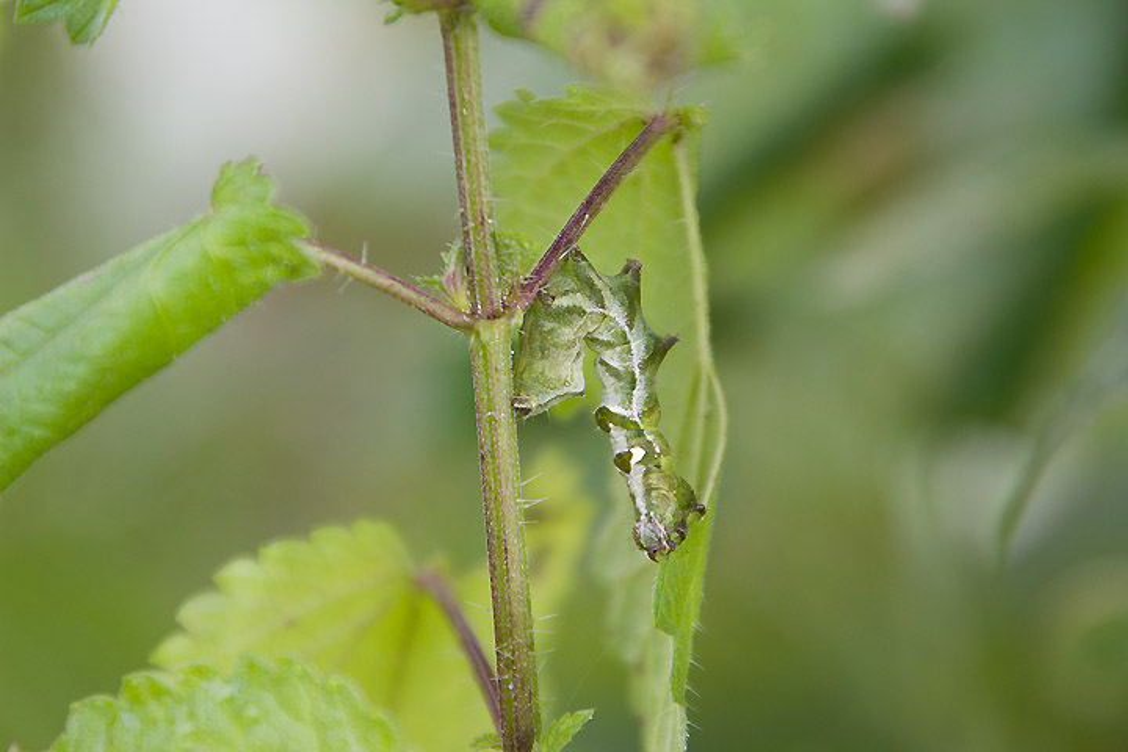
estimated depth of the reddish stem branch seen at <390, 285> (centimetres): 15
nearest pick (point <683, 35>, point <115, 290>): point <683, 35>
the small side branch seen at <594, 204> depth (centimetres): 15
point <372, 545> depth (centimetres): 19
sensor-to-point <643, 451> distance (centimetres): 17
distance between the reddish stem branch seen at <390, 285> and the small side branch seen at <594, 204> (centimetres): 2
